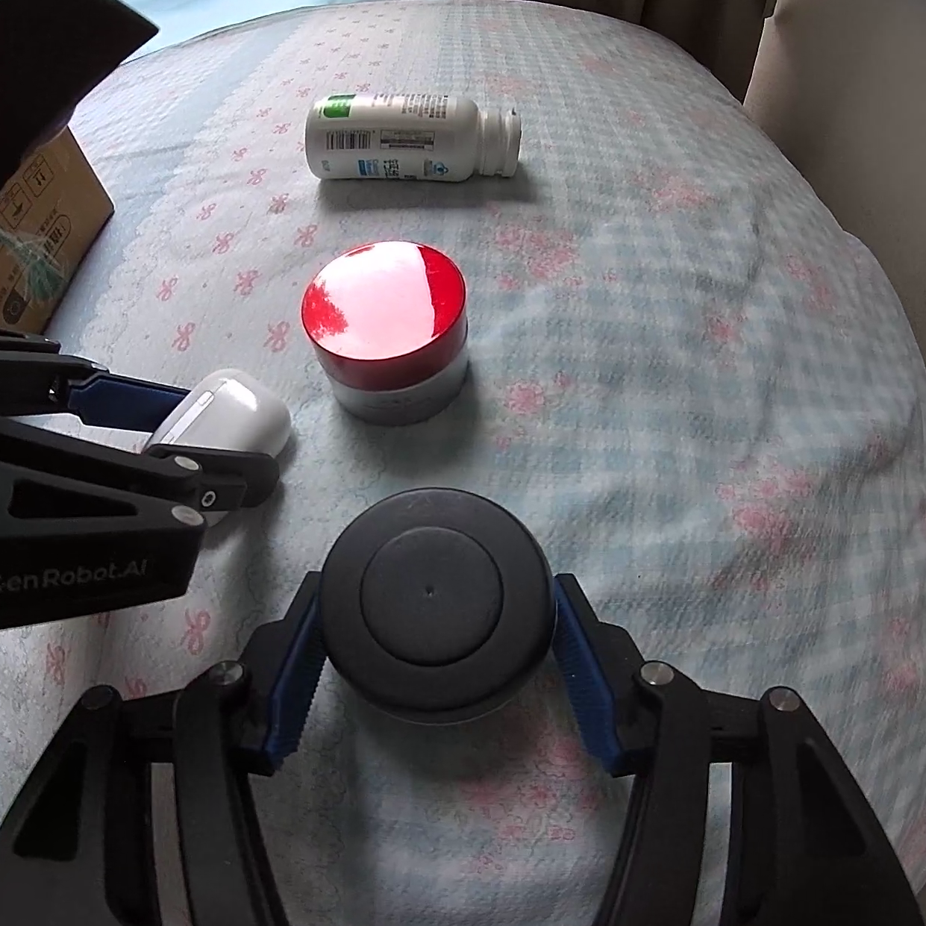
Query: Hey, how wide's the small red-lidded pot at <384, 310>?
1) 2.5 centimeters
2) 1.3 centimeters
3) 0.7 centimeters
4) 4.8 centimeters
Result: 4
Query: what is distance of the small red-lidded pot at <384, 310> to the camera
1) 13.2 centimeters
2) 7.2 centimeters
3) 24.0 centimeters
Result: 1
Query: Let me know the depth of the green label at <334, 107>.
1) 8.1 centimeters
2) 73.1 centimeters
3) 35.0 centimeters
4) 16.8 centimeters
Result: 4
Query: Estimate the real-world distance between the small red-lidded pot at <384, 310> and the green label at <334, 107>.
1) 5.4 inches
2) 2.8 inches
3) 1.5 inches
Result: 1
